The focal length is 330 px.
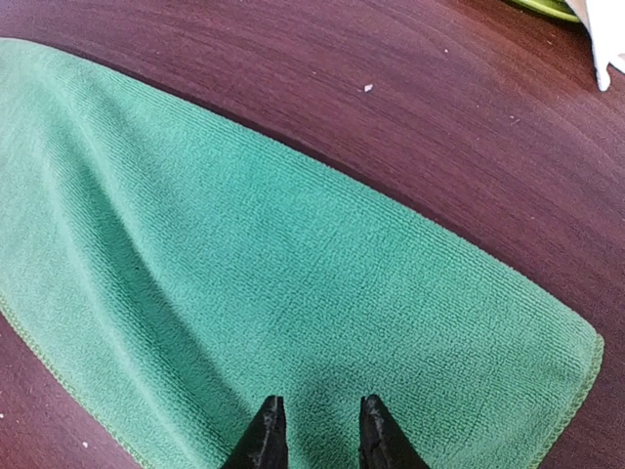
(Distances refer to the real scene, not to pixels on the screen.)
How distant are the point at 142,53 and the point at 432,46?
16.8 cm

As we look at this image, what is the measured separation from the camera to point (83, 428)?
107 millimetres

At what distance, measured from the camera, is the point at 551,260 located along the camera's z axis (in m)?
0.117

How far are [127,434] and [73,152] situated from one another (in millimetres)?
135

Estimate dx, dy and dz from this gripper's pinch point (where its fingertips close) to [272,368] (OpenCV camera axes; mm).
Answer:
(-17, -8, 15)

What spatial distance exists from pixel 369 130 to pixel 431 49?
0.216 ft

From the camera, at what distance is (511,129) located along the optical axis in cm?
13.5

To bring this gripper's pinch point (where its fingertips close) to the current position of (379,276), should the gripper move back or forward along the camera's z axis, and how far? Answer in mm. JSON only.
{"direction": "forward", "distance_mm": 23}

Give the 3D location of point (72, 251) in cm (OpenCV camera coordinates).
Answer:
(-10.8, 0.8, 11.9)

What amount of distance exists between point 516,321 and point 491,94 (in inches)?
4.29

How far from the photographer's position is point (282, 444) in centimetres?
8.7

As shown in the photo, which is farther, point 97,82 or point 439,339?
point 97,82

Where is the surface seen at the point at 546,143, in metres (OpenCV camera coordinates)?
(0.113, -0.044, 0.132)

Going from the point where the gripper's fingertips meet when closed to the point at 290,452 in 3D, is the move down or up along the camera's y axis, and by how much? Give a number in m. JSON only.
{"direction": "down", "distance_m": 0.022}

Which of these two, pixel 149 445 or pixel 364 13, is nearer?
pixel 149 445

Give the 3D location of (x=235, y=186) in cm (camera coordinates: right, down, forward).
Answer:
(-3.2, -1.8, 12.7)

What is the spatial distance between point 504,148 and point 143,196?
0.161m

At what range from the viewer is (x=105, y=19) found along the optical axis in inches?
7.02

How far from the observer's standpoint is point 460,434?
9.6 cm

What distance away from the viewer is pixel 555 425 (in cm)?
9.3

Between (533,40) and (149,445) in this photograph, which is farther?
(533,40)

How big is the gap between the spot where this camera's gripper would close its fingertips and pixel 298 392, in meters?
0.015

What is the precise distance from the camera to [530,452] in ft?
0.298

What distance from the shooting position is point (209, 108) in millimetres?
145

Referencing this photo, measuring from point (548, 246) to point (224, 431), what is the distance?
0.147 metres

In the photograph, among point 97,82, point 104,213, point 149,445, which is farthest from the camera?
point 97,82

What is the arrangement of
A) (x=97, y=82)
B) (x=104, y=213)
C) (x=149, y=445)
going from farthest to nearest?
(x=97, y=82), (x=104, y=213), (x=149, y=445)
